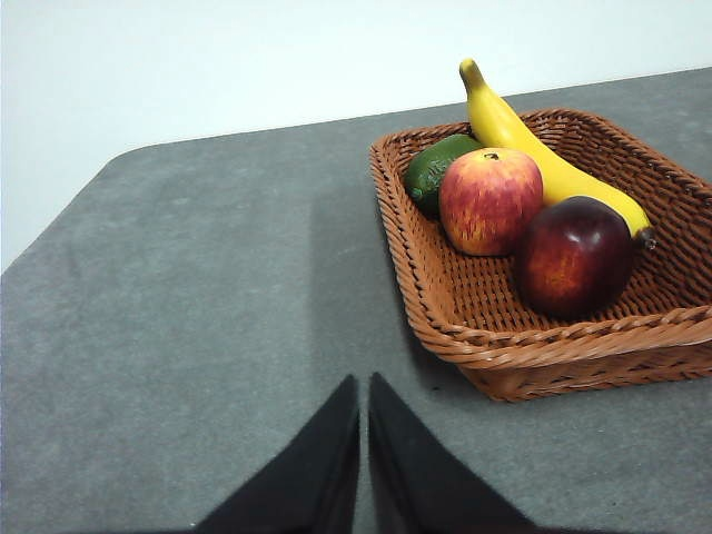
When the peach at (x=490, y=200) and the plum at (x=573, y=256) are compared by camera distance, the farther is the peach.
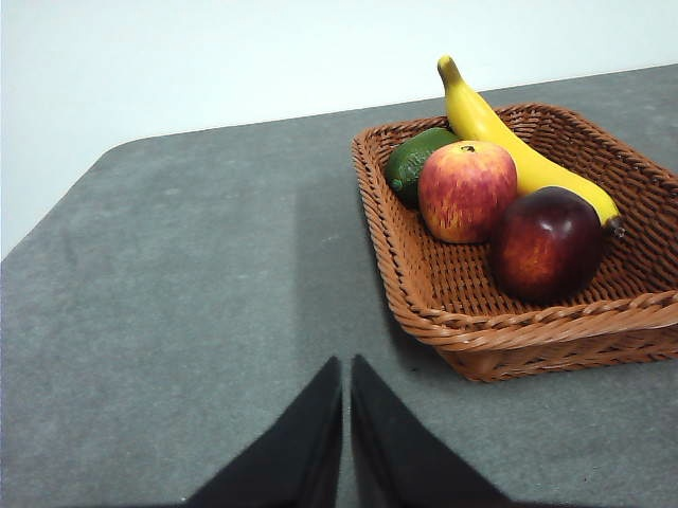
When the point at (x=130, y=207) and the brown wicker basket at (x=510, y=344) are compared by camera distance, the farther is the point at (x=130, y=207).
